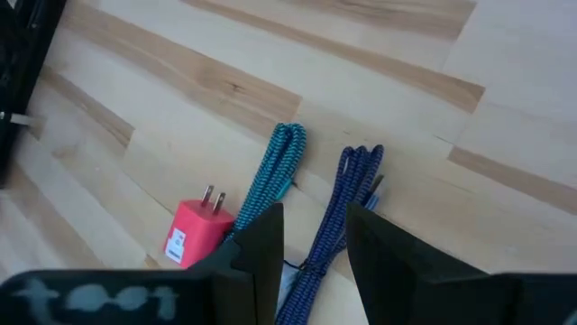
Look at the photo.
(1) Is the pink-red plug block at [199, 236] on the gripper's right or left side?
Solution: left
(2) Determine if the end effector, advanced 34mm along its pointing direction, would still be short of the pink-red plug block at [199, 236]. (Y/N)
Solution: Y.
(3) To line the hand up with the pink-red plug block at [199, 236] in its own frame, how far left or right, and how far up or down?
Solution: Left: 72mm / down: 58mm.
